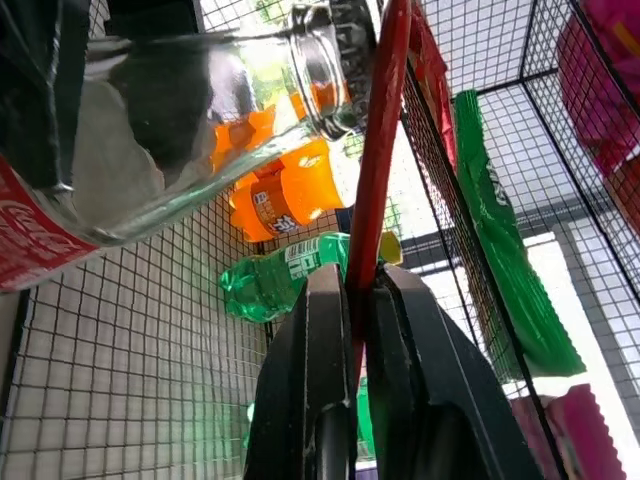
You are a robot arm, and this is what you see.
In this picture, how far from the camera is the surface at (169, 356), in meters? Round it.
Somewhere near 0.26 meters.
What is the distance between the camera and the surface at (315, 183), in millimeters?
381 millimeters, roughly.
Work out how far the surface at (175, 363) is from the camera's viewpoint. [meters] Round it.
That's 0.26 meters.
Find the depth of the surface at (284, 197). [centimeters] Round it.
I'd say 38 centimeters.
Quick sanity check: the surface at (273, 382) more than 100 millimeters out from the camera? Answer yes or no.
no
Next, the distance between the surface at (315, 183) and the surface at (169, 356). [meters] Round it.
The distance is about 0.20 meters.
